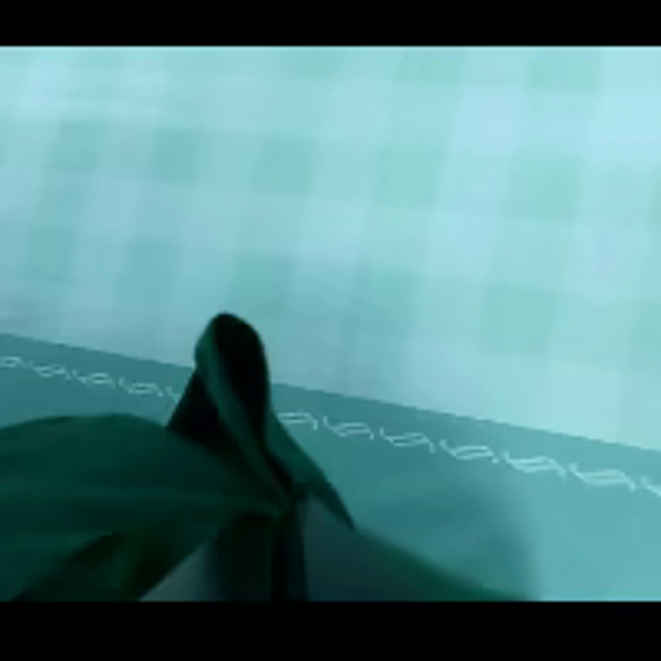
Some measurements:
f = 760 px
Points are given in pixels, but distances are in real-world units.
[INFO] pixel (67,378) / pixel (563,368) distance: 30.2 centimeters.
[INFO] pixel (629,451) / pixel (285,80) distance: 30.2 centimeters.
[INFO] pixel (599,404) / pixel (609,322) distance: 4.5 centimeters.
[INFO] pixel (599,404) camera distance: 41.3 centimeters.
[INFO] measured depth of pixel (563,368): 42.0 centimeters.
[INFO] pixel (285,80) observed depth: 49.3 centimeters.
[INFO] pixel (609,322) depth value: 42.0 centimeters.
